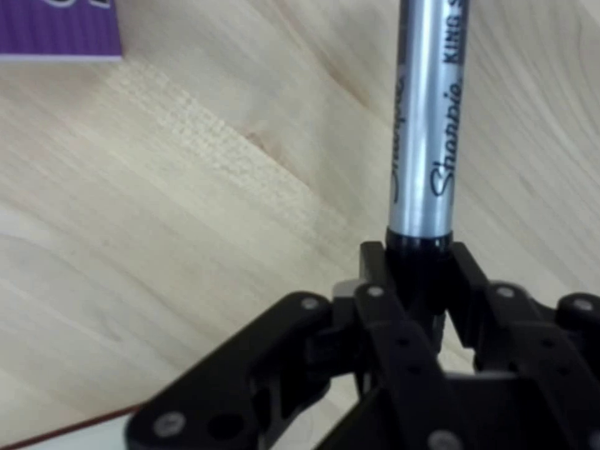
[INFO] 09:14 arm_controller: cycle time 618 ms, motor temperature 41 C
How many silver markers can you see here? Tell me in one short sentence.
There is one silver marker.
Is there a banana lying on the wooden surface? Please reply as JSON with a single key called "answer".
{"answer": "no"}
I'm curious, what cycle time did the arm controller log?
618 ms
Which would the camera see as farther away: the spot at <544, 162> or the spot at <55, 31>?
The spot at <544, 162>.
Depth estimate for the marker at <428, 125>, please. Give it in inches.
5.5 inches.
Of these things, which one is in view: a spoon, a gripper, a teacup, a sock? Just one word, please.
Gripper
